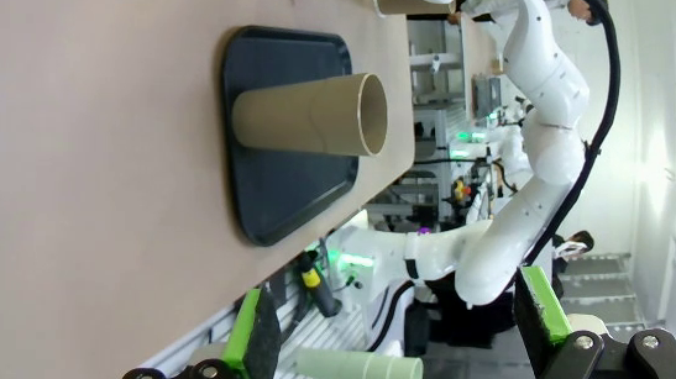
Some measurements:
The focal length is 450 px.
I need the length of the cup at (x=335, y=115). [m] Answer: approximately 0.171 m
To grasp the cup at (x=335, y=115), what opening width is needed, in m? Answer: approximately 0.071 m
